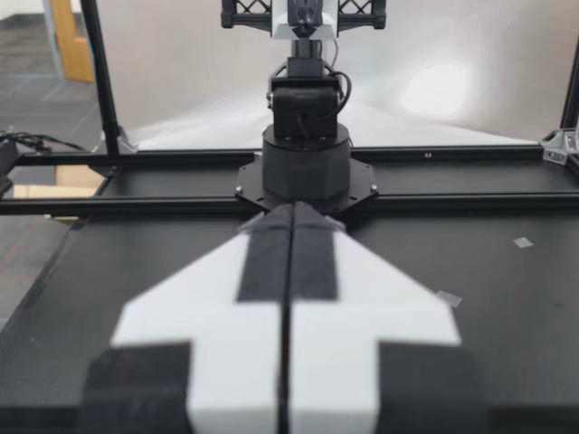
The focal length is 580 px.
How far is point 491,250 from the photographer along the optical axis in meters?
0.720

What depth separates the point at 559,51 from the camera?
3.165ft

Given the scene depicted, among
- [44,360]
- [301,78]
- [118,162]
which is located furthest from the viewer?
[118,162]

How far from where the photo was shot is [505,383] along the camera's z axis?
0.518 metres

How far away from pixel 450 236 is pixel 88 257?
462 millimetres

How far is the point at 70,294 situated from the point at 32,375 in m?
0.129

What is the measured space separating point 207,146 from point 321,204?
1.103 feet

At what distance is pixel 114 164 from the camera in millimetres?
971

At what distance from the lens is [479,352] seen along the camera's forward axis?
55.5 centimetres

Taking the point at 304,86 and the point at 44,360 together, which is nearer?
the point at 44,360

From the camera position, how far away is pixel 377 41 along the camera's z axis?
3.288 feet

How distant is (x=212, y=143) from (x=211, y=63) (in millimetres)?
136

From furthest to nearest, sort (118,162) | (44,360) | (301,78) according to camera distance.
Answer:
(118,162) → (301,78) → (44,360)

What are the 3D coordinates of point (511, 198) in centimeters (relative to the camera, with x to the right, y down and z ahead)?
(31.5, -3.8, 80.7)

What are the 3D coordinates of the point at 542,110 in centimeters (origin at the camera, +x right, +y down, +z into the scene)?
(45.1, -20.3, 101.6)

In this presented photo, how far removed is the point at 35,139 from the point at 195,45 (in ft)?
1.091

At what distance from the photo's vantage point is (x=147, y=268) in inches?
27.17

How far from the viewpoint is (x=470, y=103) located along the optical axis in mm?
1032

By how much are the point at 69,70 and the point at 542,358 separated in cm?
438.2

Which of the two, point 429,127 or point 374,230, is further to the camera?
point 429,127

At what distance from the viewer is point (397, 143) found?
3.319ft

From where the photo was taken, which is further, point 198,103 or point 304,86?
point 198,103

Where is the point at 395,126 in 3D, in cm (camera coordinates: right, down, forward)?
(20.2, -18.3, 106.5)
